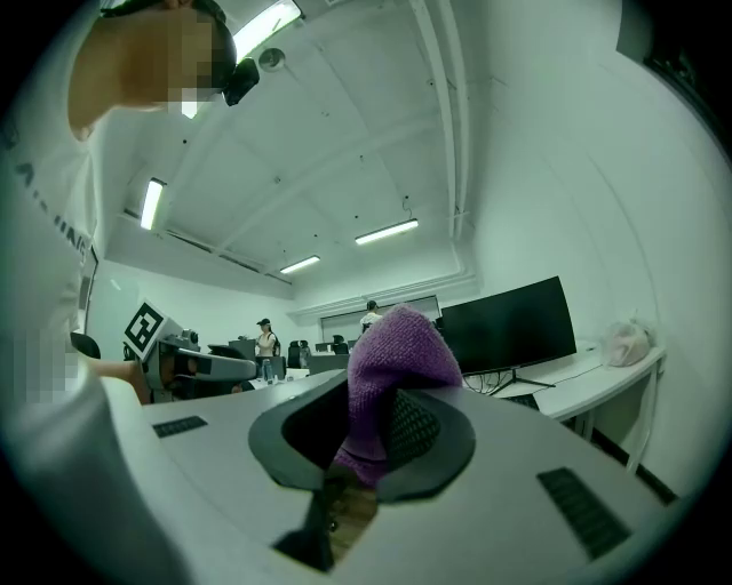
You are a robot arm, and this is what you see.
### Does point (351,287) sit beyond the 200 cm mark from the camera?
yep

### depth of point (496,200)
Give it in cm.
179.0 cm

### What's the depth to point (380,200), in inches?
123.0 in

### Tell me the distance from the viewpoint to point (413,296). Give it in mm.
4451 mm

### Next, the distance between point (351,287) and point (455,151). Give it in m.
4.016 m

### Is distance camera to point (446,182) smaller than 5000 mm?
yep

